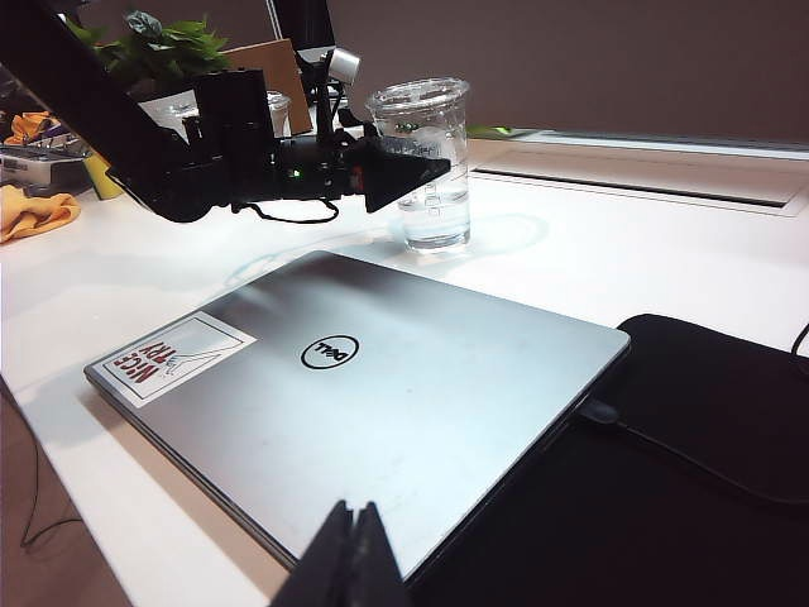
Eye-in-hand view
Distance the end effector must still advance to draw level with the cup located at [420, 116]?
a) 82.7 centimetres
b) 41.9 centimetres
b
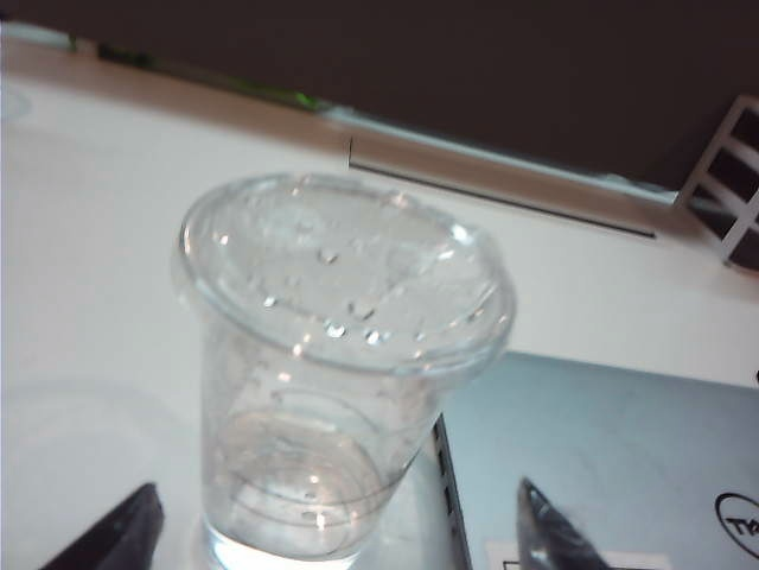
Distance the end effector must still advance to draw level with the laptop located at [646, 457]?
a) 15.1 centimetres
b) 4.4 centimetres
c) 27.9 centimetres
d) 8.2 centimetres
a
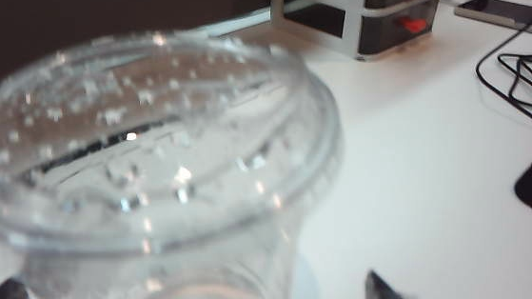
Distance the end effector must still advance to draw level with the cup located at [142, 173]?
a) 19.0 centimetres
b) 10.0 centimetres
a
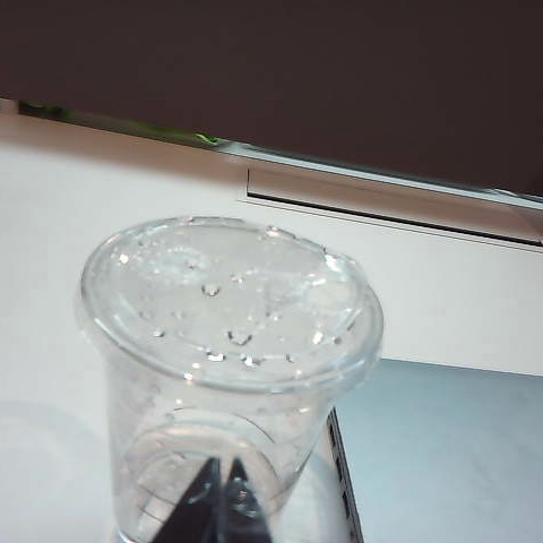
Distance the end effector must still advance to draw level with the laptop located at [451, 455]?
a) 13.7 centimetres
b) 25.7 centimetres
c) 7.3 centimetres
a
